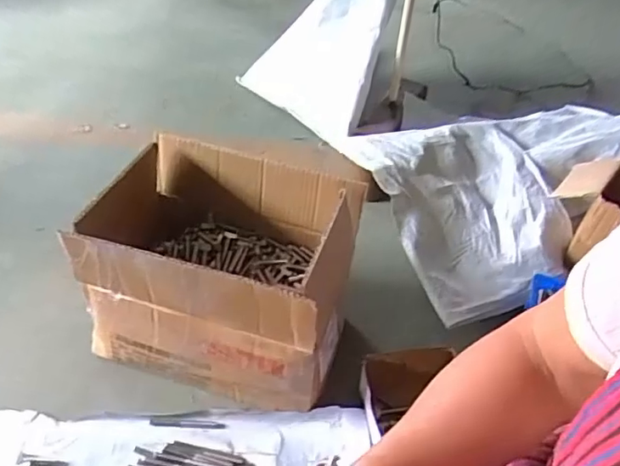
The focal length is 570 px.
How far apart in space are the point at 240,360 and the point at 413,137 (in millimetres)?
679

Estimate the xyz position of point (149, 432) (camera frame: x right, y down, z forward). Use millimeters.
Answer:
(-225, 278, 791)

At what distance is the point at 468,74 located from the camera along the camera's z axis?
163.1 cm

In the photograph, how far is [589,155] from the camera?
3.988 feet

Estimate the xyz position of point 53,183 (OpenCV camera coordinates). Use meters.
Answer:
(-0.551, -0.107, 1.214)

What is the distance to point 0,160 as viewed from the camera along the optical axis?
123.9 centimetres

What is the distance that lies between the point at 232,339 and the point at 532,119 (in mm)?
1010

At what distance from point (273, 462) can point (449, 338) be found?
0.397 m

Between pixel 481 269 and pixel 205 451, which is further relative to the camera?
pixel 481 269

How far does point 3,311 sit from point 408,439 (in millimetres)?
765

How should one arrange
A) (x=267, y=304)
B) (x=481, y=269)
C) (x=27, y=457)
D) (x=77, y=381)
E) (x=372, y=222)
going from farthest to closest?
(x=372, y=222)
(x=481, y=269)
(x=77, y=381)
(x=27, y=457)
(x=267, y=304)

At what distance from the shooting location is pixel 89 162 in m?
1.196

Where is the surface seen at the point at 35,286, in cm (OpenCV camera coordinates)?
(-46.2, 9.1, 95.3)

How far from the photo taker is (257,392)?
31.04 inches

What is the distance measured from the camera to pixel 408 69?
143.3cm

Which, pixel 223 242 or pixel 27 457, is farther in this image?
pixel 223 242

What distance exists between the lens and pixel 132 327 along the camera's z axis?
0.790m

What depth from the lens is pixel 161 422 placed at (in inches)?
31.65

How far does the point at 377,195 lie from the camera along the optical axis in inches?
46.50

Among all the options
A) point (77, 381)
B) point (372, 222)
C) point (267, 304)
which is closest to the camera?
point (267, 304)

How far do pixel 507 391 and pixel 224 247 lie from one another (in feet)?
1.965

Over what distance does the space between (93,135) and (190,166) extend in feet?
1.949

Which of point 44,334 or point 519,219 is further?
point 519,219
